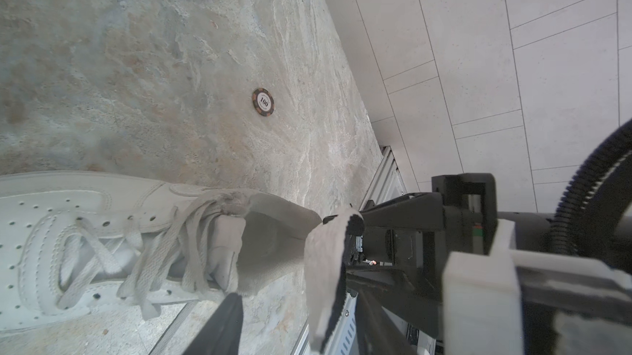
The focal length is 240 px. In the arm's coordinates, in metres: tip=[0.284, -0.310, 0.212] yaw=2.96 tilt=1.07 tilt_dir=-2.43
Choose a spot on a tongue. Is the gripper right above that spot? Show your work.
Tongue: at (226, 246)
Going straight down, the gripper lands at: (205, 280)
Offset right in the picture ≈ 0.008 m
Offset up in the picture ≈ 0.017 m
Picture right, in the arm's axes = (cos(yaw), sin(yaw)) = (cos(2.96), sin(2.96)) = (-0.984, 0.181)
Picture up, in the arm's axes = (-sin(yaw), cos(yaw)) = (-0.181, -0.984)
Move = offset right × picture right + offset up × picture up = 0.008 × (-0.984, 0.181) + 0.017 × (-0.181, -0.984) = (-0.011, -0.015) m
Target = tip + move = (0.284, -0.310) + (-0.011, -0.015) = (0.273, -0.325) m
Length of the move = √((-0.011)² + (-0.015)²) = 0.019 m
Lined up (within 0.02 m)? 0.019 < 0.02, so yes
